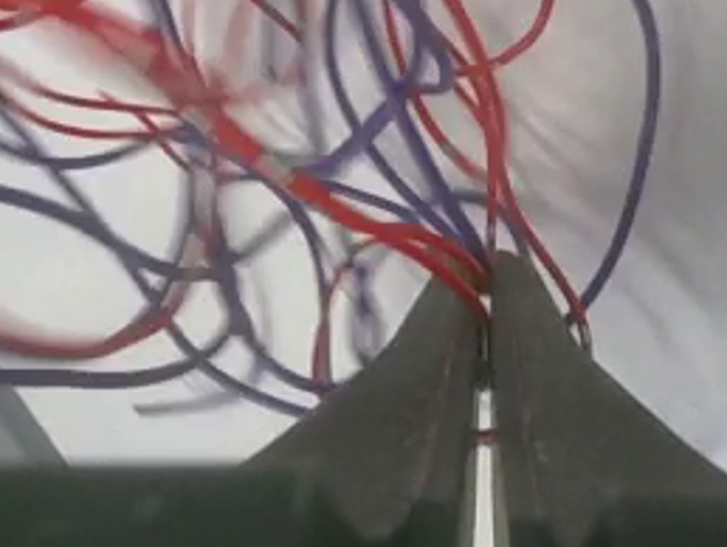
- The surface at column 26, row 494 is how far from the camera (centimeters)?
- 3.7 centimeters, roughly.
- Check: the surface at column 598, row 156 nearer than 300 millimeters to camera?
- Yes
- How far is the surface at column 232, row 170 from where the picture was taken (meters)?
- It's about 0.229 meters away.
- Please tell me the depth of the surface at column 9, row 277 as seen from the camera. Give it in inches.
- Roughly 12.5 inches from the viewpoint.
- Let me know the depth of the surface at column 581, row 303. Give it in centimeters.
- 17.6 centimeters from the camera.
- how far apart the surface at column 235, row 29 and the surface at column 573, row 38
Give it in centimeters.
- Best guess: 7.8 centimeters.
